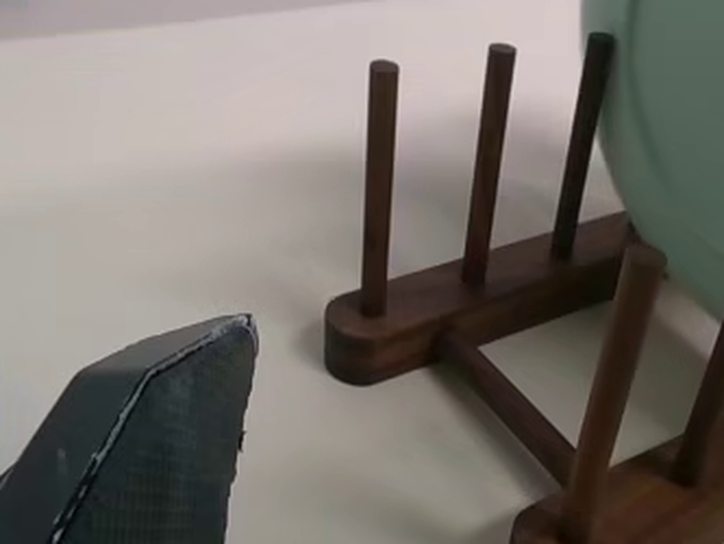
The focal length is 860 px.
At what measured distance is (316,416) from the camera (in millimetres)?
242

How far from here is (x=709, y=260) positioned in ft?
0.79

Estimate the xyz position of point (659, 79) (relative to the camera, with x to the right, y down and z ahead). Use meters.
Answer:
(0.085, -0.055, 0.237)

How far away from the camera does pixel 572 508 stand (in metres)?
0.18

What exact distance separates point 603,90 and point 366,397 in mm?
116

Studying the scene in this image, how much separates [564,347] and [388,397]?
0.211 ft

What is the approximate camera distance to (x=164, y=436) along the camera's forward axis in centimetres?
8.0

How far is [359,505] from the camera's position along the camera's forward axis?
21.5 cm

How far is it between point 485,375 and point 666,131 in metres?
0.09

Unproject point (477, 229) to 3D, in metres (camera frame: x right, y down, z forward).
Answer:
(0.036, -0.013, 0.264)

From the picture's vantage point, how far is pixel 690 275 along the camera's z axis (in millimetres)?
250

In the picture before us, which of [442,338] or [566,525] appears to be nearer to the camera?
[566,525]

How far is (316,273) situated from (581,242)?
93 millimetres

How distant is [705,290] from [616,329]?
10.1 cm

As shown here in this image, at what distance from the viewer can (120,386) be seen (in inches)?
3.09

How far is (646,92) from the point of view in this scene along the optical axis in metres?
0.24

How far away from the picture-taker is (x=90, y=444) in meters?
0.07

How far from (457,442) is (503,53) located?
109 millimetres

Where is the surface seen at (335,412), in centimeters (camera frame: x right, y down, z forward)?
(-0.7, 3.9, 24.4)
